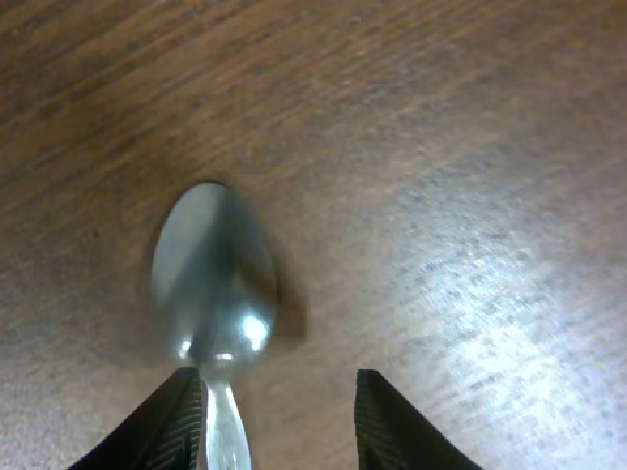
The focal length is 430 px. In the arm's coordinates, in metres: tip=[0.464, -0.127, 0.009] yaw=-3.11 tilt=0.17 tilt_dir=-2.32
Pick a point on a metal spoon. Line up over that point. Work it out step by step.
Metal spoon: pixel (212, 263)
Going straight down, the gripper lands at: (266, 353)
Gap right in the image: about -0.012 m
Gap up in the image: about 0.026 m
Image right, in the arm's axes = (cos(yaw), sin(yaw)) = (cos(-3.11), sin(-3.11)) = (-1.000, -0.032)
Image up, in the arm's axes = (-sin(yaw), cos(yaw)) = (0.032, -1.000)
Move = gap right * image right + gap up * image up = -0.012 * (-1.000, -0.032) + 0.026 * (0.032, -1.000) = (0.013, -0.026) m
Goal = tip + move = (0.464, -0.127) + (0.013, -0.026) = (0.477, -0.153) m
Length of the move = sqrt(0.013^2 + (-0.026)^2) = 0.029 m
Lined up before moving (within 0.02 m)? 0.029 >= 0.02, so no
